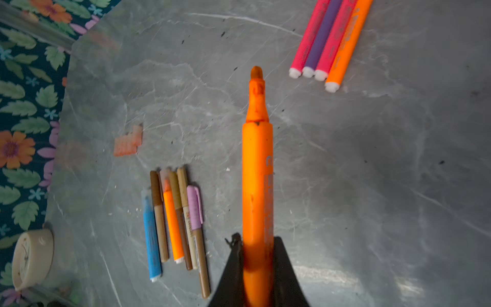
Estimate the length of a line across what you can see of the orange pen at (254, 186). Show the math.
Actual size ≈ 1.3 cm
Opposite edges: (242, 186), (273, 186)
Size in pixels = 273 − 242 = 31 px
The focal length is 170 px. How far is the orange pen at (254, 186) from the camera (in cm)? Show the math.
Depth = focal length × actual size ÷ size in pixels = 170 × 1.3 ÷ 31 = 7.1 cm
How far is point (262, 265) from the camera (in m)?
0.07
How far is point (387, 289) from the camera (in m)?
0.15
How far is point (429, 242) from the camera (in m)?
0.14
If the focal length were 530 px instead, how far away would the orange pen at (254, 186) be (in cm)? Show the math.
Depth = focal length × actual size ÷ size in pixels = 530 × 1.3 ÷ 31 = 22.2 cm
